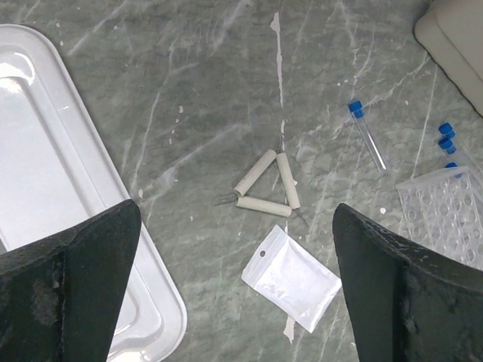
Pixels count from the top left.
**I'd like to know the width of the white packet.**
5.8 cm.

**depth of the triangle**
33.0 cm.

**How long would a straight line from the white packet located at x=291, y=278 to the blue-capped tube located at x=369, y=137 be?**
17.4 cm.

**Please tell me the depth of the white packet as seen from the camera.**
33.8 cm.

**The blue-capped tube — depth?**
38.8 cm.

